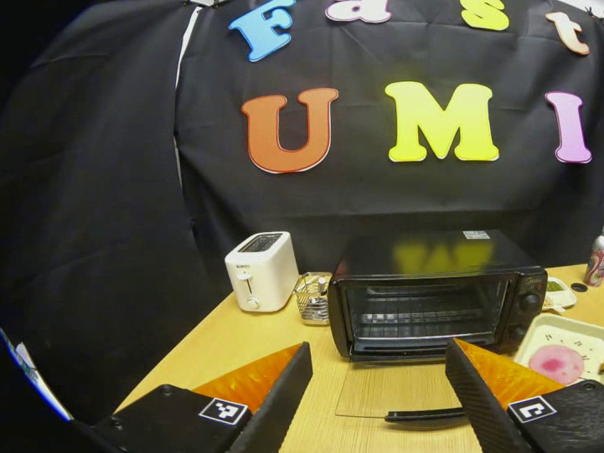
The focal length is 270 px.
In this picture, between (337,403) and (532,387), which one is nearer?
(532,387)

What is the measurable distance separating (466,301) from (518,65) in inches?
32.77

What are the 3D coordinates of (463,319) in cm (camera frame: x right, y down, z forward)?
(27.6, 19.2, 38.3)

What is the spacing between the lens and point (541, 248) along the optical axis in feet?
1.949

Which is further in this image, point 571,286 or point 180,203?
point 180,203

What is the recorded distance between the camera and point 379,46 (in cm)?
62.1

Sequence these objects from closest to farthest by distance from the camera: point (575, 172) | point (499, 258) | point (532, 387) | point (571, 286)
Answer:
point (532, 387) < point (499, 258) < point (571, 286) < point (575, 172)

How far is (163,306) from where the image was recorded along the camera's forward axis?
2.544 feet

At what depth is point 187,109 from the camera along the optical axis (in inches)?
32.09

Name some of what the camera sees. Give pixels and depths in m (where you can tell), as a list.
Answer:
- handle [427,414]: 0.240 m
- black electric oven [436,296]: 0.474 m
- white rectangular plate [571,334]
- white toaster [261,270]: 0.569 m
- bottle [599,256]: 0.326 m
- small wire basket [312,296]

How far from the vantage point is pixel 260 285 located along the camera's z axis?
22.81 inches

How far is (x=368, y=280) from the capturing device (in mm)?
348

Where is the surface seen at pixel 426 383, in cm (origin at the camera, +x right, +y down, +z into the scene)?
(17.4, 28.1, 31.6)

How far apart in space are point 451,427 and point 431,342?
0.568 feet

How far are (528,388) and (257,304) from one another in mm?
581

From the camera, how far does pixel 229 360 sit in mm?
450

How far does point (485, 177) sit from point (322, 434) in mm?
791

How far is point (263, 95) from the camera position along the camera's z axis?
2.475ft
